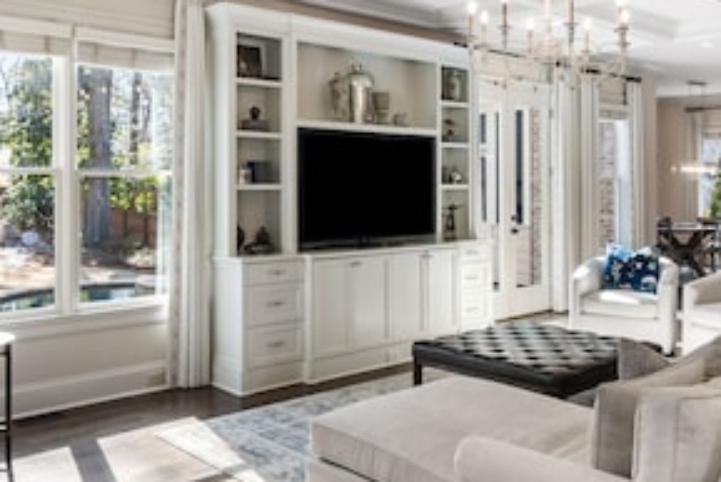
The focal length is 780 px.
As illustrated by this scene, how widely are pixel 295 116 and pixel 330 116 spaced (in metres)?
0.63

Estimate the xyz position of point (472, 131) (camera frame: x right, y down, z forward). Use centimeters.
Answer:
(102, -99, 685)

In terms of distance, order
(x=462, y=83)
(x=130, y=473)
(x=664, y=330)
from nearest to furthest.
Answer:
(x=130, y=473), (x=664, y=330), (x=462, y=83)

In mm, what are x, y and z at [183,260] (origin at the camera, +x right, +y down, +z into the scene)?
(-1180, 120, 5395)

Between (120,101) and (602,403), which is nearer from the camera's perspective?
(602,403)

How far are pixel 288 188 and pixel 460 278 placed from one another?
180cm

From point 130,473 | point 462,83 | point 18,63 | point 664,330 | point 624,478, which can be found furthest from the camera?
point 462,83

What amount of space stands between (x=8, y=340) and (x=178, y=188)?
1.64 meters

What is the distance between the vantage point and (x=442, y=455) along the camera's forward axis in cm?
284

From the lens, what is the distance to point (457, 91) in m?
6.85

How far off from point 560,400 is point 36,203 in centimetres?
337

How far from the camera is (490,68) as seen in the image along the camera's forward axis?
747 centimetres

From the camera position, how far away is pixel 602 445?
2319mm

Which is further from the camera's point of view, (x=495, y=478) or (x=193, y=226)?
(x=193, y=226)

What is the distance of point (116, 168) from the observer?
524 centimetres

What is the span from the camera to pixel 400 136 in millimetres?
6261

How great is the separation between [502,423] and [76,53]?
352 centimetres

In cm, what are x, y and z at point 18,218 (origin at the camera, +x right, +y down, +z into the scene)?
(-206, -15, 490)

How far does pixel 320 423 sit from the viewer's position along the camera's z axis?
10.8ft

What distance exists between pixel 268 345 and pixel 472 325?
2159 mm

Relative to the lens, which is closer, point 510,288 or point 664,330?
point 664,330

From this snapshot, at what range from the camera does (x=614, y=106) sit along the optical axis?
893 cm

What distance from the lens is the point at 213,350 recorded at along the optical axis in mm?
5616
